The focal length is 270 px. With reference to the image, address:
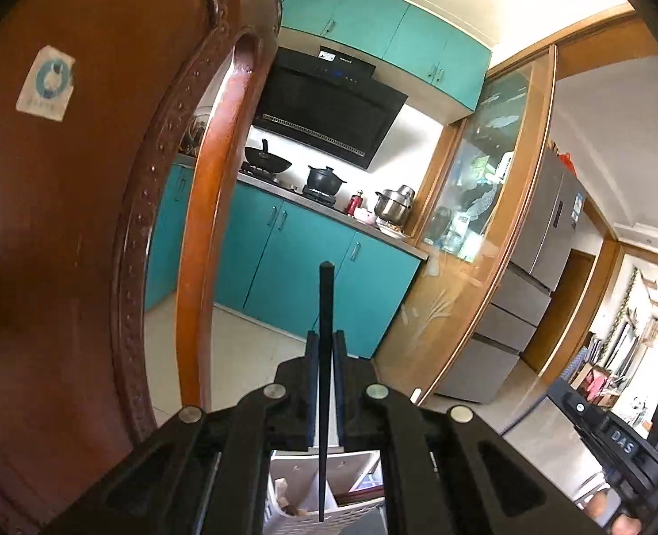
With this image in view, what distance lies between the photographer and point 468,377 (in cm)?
145.8

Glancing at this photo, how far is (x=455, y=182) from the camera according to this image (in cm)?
141.6

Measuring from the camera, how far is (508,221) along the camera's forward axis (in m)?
0.879

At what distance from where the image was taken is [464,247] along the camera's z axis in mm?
1142

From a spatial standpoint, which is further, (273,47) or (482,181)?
(482,181)

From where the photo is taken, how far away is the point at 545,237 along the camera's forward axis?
1.258 m

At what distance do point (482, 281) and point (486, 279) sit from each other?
23 mm

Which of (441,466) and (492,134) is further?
(492,134)

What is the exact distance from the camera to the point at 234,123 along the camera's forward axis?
175 millimetres

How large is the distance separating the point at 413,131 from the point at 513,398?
2.357m

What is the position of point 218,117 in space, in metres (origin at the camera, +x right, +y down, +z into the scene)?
(-0.084, -0.115, 0.172)

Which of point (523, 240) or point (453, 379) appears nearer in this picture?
point (523, 240)

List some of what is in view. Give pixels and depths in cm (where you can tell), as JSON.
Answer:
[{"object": "black chopstick", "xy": [325, 305], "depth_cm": 11.5}, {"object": "white utensil basket", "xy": [316, 524]}, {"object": "blue round sticker", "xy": [46, 84]}]

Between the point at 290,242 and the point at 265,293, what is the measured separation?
0.303m

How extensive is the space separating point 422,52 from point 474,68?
383mm

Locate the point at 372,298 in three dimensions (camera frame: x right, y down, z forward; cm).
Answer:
(24.1, 16.9, 146.5)

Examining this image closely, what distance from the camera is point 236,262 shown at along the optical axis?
1338 mm

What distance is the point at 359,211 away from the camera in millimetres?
1440
